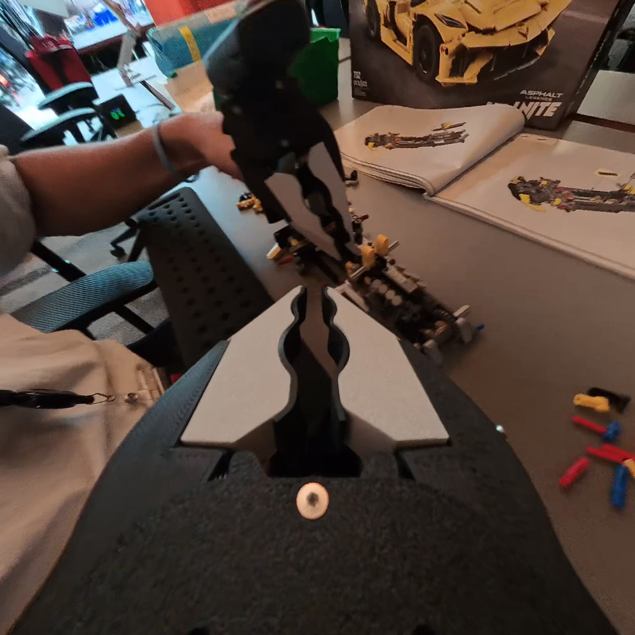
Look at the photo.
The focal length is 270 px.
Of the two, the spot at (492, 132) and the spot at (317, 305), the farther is the spot at (492, 132).
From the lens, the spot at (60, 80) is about 209 centimeters away.
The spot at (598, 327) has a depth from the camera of 21 centimeters.
